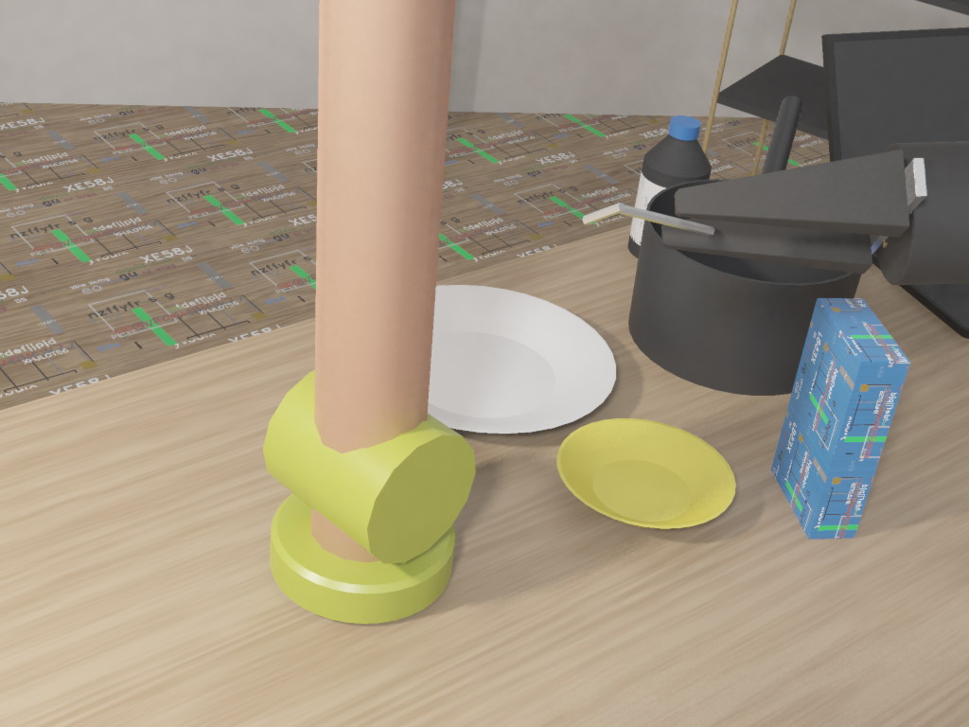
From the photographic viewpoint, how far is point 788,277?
1409 mm

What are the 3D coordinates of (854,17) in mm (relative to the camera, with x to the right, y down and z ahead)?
(979, -914, 3834)

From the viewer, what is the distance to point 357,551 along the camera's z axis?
0.98 metres

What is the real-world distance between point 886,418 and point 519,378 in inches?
12.94

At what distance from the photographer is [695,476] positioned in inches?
45.48

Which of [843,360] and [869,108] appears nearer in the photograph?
[843,360]

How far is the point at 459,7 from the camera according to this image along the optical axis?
3.60 metres

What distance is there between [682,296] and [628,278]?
185 millimetres

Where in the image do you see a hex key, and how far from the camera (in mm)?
(647, 216), 822 mm

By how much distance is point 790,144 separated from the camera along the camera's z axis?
1.44 metres

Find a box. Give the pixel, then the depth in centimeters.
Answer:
(838,416), 106.4 centimeters

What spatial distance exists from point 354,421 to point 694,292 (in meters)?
0.43

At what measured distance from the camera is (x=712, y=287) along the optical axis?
1.23 meters

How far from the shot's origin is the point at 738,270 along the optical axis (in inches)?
56.24

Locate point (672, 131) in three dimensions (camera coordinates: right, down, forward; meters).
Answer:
(0.183, -0.226, 1.414)

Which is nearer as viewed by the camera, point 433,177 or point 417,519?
point 433,177

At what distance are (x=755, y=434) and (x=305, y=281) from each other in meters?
1.83

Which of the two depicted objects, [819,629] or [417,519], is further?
[819,629]

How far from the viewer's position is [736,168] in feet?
11.95
